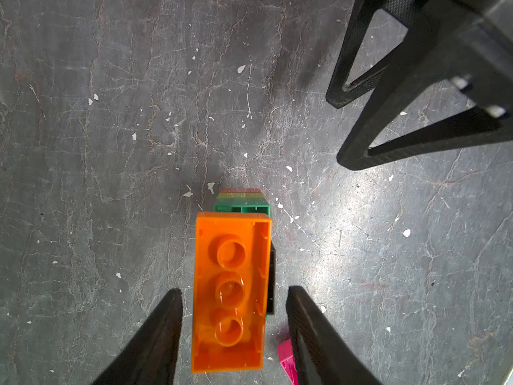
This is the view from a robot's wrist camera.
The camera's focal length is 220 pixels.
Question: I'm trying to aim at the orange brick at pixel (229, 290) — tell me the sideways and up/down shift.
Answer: Left by 2 millimetres, up by 10 millimetres

